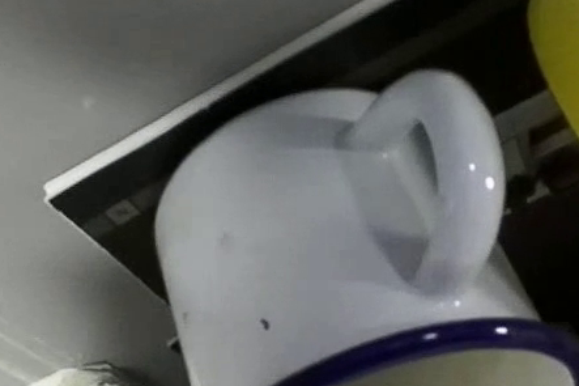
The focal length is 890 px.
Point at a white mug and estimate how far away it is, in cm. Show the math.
Pixel: (277, 215)
Edges: (182, 342), (516, 279)
Size in pixels = sqrt((516 - 182)**2 + (342 - 279)**2) = 340 px
True size ~ 7.4 cm
Depth = focal length * true size / size in pixels = 890 * 7.4 / 340 = 19.4 cm
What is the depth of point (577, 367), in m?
0.181
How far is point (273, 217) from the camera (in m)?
0.192
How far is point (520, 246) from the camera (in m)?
0.291
